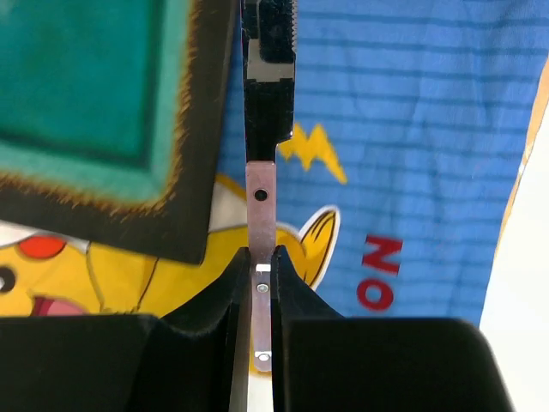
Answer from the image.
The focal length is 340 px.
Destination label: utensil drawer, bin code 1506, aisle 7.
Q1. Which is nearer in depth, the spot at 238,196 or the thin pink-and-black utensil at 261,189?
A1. thin pink-and-black utensil at 261,189

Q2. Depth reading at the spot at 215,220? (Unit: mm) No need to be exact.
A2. 192

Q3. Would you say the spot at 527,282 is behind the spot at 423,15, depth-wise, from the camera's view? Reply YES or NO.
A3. YES

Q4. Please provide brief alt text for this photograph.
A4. Gripper holding a slim utensil over cartoon-print fabric

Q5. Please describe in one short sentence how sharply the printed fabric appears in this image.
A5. The printed fabric appears somewhat soft and blurred.

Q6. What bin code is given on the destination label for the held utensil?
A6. Bin code 1506

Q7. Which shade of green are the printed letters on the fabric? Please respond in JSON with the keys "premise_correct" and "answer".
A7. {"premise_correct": false, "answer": "The printed letters are red, not green."}

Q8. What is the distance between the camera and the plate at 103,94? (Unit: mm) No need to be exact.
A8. 174

